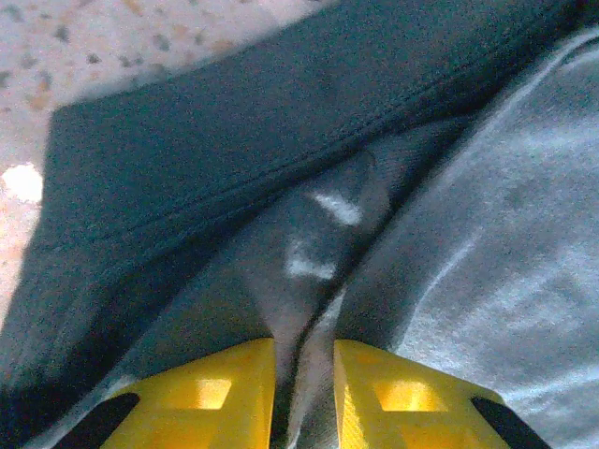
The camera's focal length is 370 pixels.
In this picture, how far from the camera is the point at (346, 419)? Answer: 70 mm
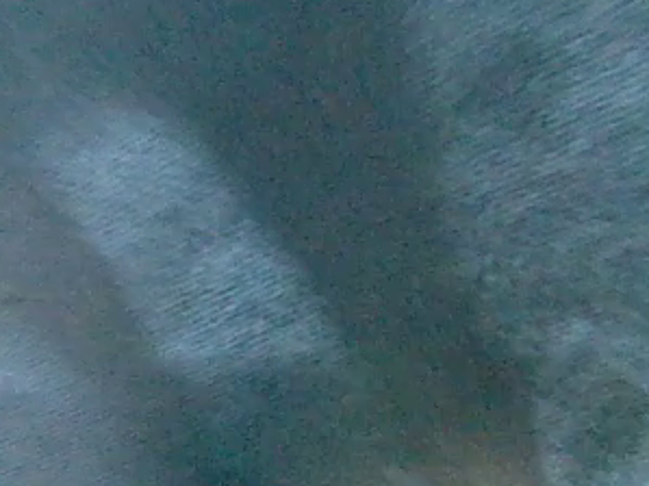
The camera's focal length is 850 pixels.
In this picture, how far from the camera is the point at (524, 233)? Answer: 84 mm
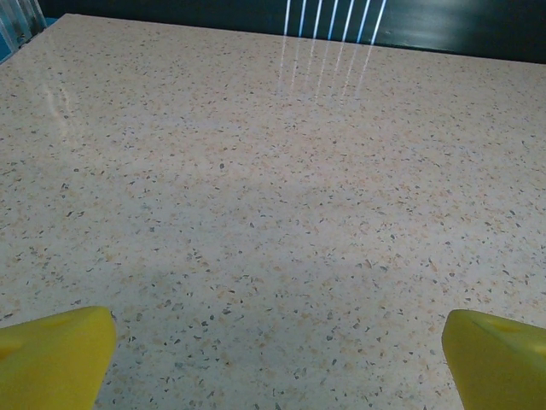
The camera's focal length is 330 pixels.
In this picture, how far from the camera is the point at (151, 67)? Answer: 327 mm
